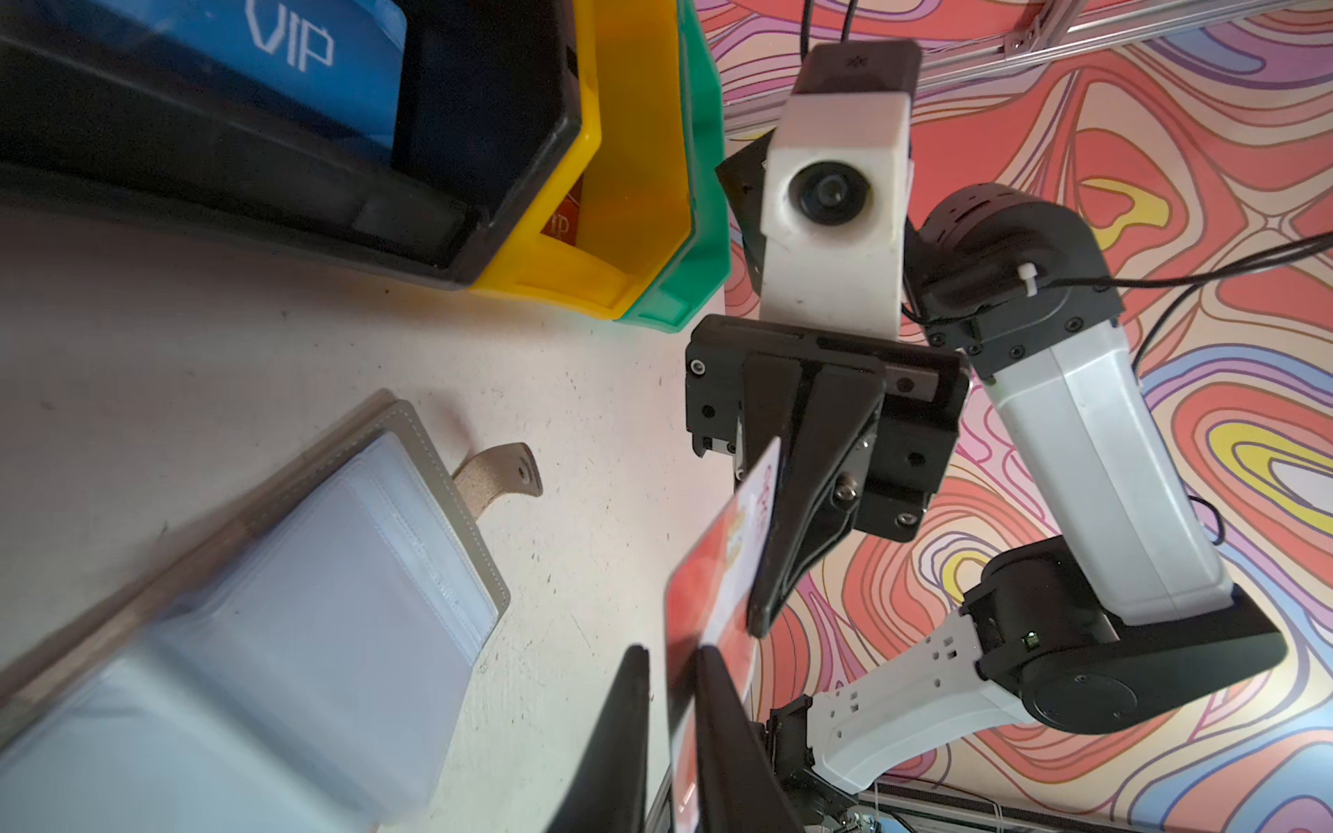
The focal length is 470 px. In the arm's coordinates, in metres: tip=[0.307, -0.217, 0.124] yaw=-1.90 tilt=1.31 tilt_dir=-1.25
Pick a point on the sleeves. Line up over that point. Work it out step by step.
Sleeves: pixel (325, 577)
Going straight down, the gripper lands at: (304, 633)
Gap right in the picture ≈ 0.005 m
Gap up in the picture ≈ 0.013 m
Picture right, in the arm's axes = (cos(yaw), sin(yaw)) = (cos(-1.90), sin(-1.90)) = (-0.323, -0.946)
Picture up, in the arm's axes = (-sin(yaw), cos(yaw)) = (0.946, -0.323)
Move = gap right × picture right + gap up × picture up = 0.005 × (-0.323, -0.946) + 0.013 × (0.946, -0.323) = (0.011, -0.009) m
Target = tip + move = (0.307, -0.217) + (0.011, -0.009) = (0.318, -0.226) m
Length of the move = √(0.011² + (-0.009)²) = 0.014 m
Already lined up (within 0.02 m)? 0.014 < 0.02, so yes
